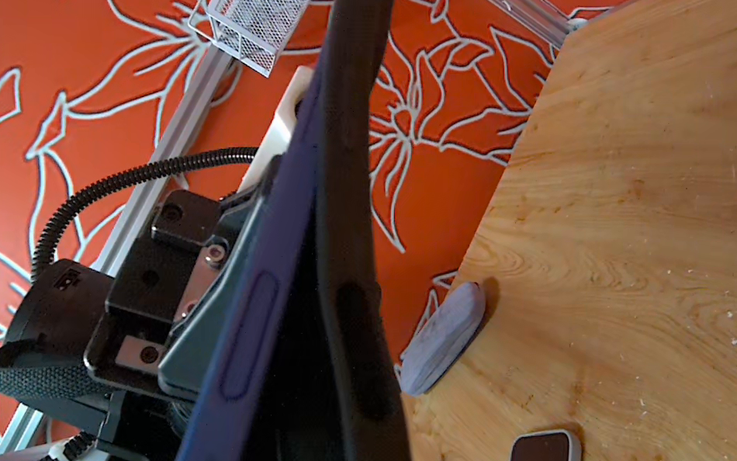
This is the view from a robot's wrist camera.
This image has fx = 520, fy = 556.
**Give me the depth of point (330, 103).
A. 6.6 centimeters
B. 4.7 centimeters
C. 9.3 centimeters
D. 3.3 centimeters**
C. 9.3 centimeters

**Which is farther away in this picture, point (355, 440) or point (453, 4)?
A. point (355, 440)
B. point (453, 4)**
B. point (453, 4)

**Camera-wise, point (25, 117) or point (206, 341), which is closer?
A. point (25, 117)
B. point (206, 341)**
B. point (206, 341)

